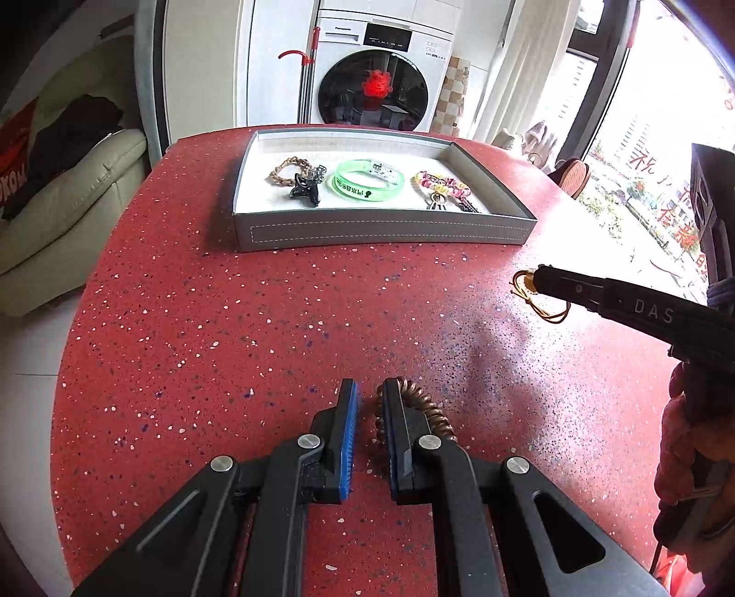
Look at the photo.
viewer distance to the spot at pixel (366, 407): 6 inches
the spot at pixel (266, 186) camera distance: 10 inches
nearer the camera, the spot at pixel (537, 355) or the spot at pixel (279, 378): The spot at pixel (279, 378)
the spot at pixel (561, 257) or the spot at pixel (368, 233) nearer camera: The spot at pixel (368, 233)
